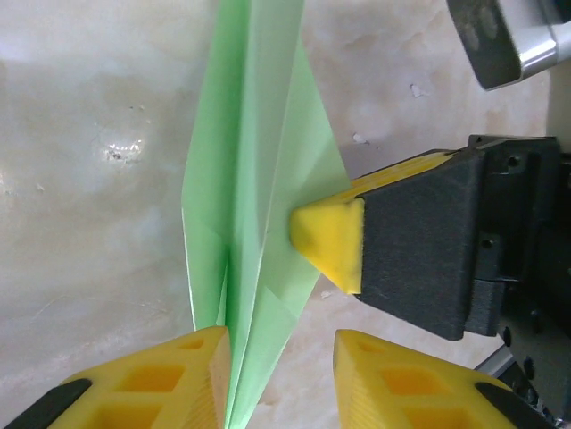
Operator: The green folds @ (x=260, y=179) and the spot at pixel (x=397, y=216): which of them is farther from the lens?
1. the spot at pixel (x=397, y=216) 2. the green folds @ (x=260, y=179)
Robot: 2. the green folds @ (x=260, y=179)
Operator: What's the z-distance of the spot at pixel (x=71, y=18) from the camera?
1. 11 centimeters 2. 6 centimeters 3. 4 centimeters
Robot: 1. 11 centimeters
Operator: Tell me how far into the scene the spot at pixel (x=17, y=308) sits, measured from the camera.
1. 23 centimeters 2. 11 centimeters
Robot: 2. 11 centimeters
